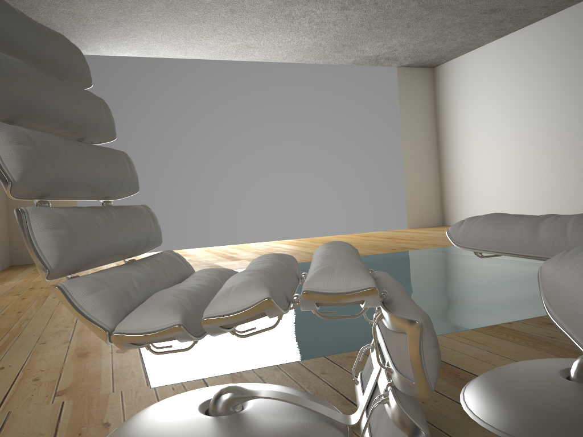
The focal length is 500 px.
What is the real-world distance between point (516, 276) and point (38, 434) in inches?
98.3

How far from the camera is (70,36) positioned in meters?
5.43

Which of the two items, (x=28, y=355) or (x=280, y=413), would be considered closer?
(x=280, y=413)

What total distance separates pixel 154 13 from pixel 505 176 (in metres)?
4.69

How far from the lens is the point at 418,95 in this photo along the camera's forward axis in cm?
773

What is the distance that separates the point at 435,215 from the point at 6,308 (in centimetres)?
625

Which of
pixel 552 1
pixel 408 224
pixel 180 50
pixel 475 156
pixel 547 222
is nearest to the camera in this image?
pixel 547 222

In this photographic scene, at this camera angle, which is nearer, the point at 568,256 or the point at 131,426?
the point at 568,256

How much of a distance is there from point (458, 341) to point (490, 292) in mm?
882

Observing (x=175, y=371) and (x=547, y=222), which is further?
(x=175, y=371)

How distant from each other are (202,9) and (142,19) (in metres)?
0.65

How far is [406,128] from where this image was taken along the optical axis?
7.64 metres

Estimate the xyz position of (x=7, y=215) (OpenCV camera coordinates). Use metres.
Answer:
(-3.24, 0.14, 5.75)

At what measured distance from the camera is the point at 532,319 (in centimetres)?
190

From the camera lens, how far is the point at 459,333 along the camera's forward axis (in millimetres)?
1772

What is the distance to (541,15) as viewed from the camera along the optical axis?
576 cm

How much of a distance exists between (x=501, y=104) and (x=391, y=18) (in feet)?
6.80

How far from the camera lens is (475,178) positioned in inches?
280

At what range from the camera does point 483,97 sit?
22.5 ft

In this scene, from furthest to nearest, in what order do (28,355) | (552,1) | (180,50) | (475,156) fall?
(475,156) → (180,50) → (552,1) → (28,355)

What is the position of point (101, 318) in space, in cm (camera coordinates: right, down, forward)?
(-31, 19, 84)

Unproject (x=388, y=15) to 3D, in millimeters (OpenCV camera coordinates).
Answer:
(1043, -2025, 5424)

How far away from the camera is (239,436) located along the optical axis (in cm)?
97
